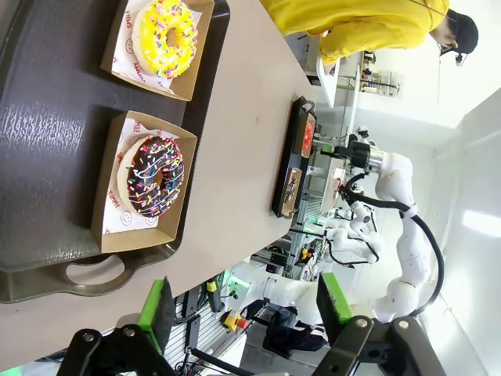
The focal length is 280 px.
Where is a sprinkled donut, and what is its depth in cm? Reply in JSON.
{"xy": [153, 175], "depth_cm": 29.3}
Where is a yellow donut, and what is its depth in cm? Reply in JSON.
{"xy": [165, 25], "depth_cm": 25.2}
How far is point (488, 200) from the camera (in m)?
2.419
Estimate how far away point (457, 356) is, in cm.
196.3
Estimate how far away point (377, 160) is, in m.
0.891
